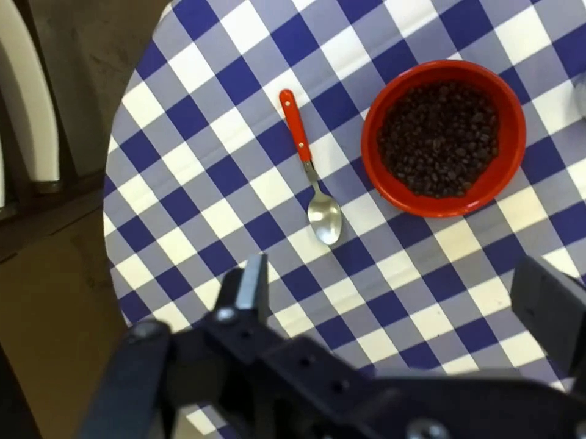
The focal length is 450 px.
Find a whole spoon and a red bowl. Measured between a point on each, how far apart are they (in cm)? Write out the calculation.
Whole spoon: pixel (304, 153), depth ≈ 53.6 cm
Red bowl: pixel (445, 208), depth ≈ 48.5 cm
Difference across the image ≈ 16.7 cm
Depth difference = 53.6 - 48.5 = 5.1 cm
Straight-line distance = √(difference across the image² + depth difference²) = √(16.7² + 5.1²) = 17.5 cm
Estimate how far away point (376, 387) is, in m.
0.084
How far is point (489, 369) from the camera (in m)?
0.599
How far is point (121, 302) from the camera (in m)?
0.665
